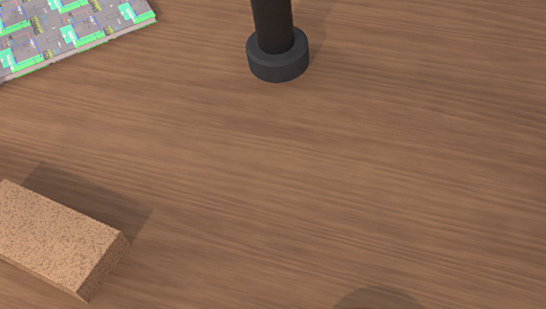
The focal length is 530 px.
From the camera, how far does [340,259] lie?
493 millimetres

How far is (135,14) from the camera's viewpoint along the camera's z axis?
2.361 ft

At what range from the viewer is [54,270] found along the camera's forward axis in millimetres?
488

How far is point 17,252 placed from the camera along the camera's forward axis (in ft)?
1.65

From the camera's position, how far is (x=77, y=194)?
570 millimetres

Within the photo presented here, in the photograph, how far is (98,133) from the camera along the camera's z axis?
616 mm

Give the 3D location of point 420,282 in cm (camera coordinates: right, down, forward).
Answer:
(13.2, 11.4, 47.2)

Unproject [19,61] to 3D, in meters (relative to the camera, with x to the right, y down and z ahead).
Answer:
(-0.320, -0.118, 0.688)

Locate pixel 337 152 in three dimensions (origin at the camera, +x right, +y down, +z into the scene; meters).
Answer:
(0.069, -0.002, 0.564)

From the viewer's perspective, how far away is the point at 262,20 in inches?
22.55

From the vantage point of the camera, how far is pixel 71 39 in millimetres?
703

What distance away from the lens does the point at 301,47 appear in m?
0.61
